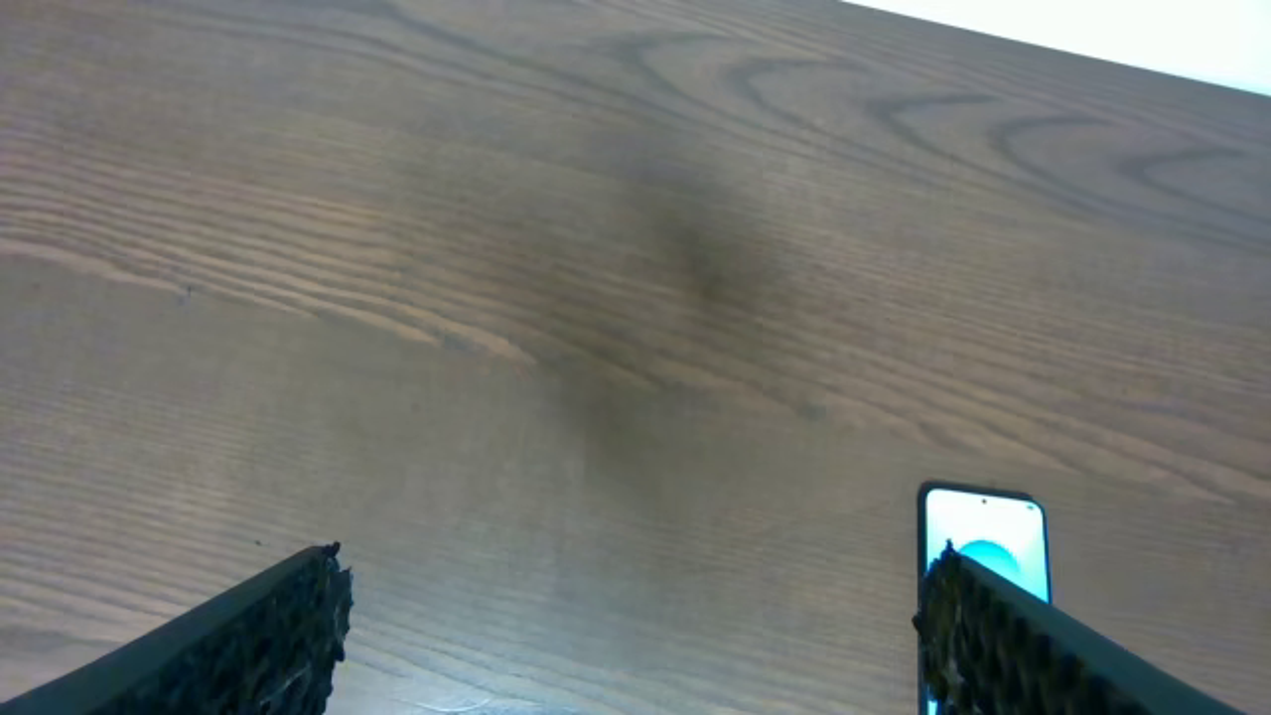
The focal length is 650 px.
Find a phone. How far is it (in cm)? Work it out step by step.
Location: (989, 519)
Edge pixels: (919, 530), (1047, 549)
Size in the image = √((1047 − 919)² + (549 − 530)²) = 129 px
Actual size ≈ 7.7 cm
Distance from the camera = focal length × actual size ÷ size in the image = 650 × 7.7 ÷ 129 = 38.8 cm
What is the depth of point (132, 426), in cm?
35.8
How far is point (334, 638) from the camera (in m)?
0.093
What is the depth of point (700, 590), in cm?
35.8
